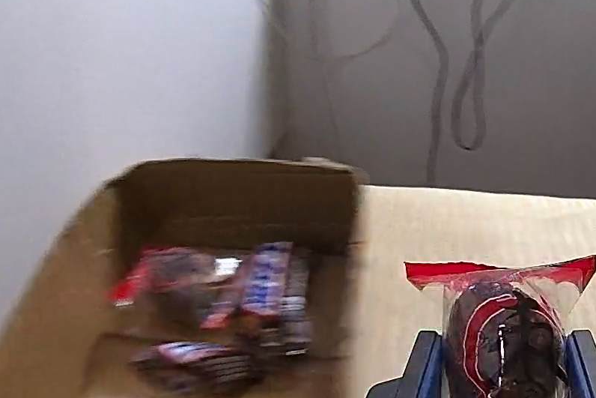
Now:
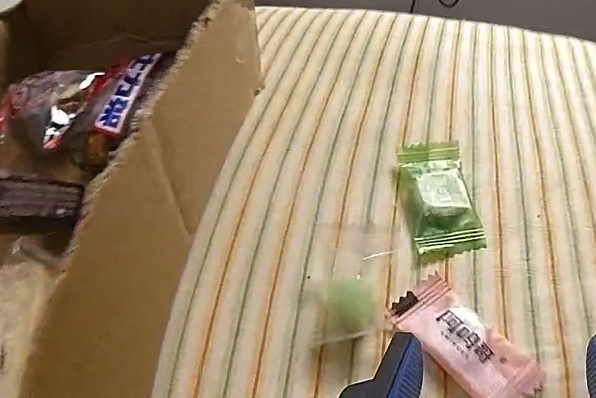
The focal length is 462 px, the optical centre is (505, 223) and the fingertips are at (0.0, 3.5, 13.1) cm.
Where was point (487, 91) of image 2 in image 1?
[535, 260]
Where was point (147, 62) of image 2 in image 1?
[275, 250]
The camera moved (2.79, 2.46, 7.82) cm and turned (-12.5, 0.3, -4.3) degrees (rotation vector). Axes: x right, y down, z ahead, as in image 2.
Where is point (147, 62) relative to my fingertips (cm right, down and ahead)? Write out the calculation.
In image 1: (275, 250)
Lens distortion: too large to triangulate
Depth by eye: about 14.5 cm
Right of the camera: about -15.4 cm
Down from the camera: about -6.9 cm
Offset = (right, down, depth) - fingertips = (-15.4, -6.9, 14.5) - (0.0, 3.5, 13.1) = (-15.4, -10.4, 1.4) cm
If I closed now, would that point be between the fingertips? no
